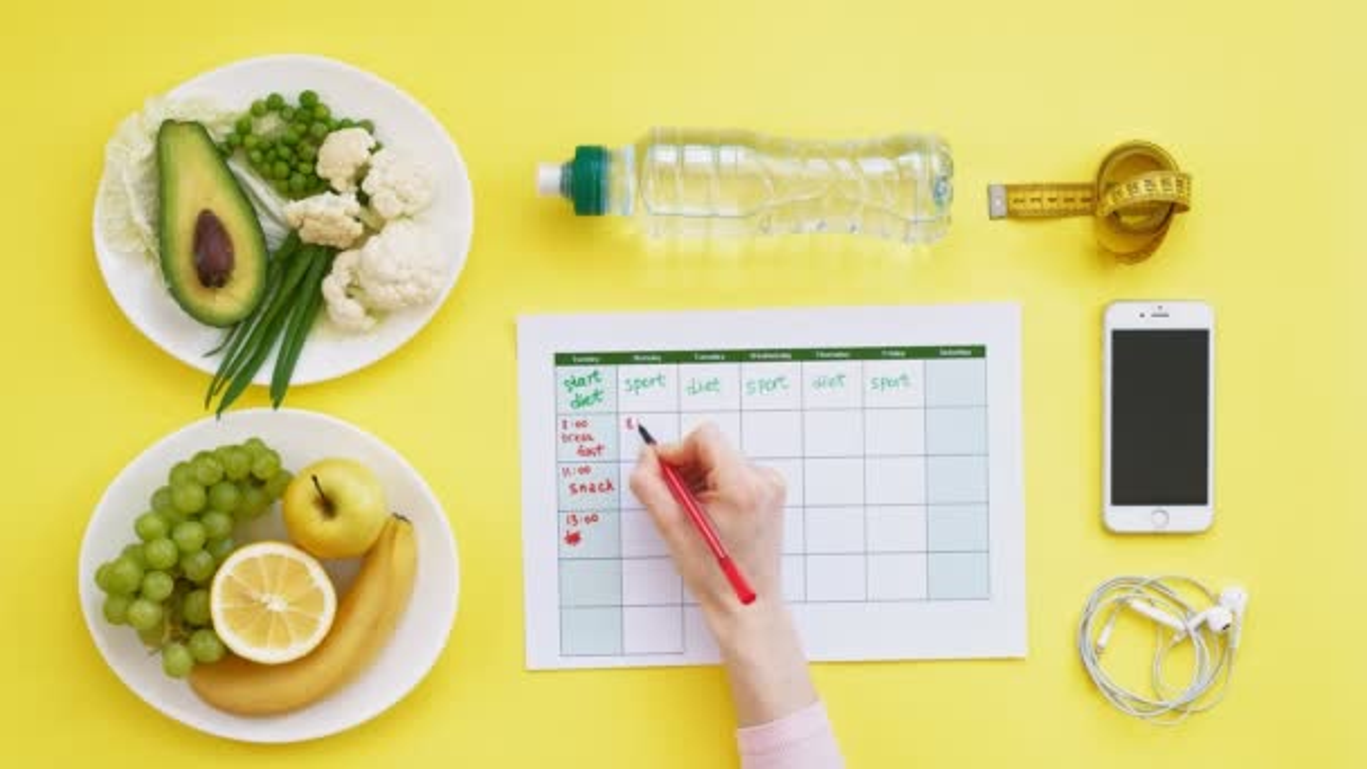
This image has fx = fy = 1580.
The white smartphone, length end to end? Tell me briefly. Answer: 5.4 in end to end.
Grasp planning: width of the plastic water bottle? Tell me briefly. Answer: 2.2 in wide.
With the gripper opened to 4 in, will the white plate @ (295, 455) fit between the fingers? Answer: no
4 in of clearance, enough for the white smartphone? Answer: yes
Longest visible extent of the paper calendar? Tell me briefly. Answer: Roughly 11.8 in.
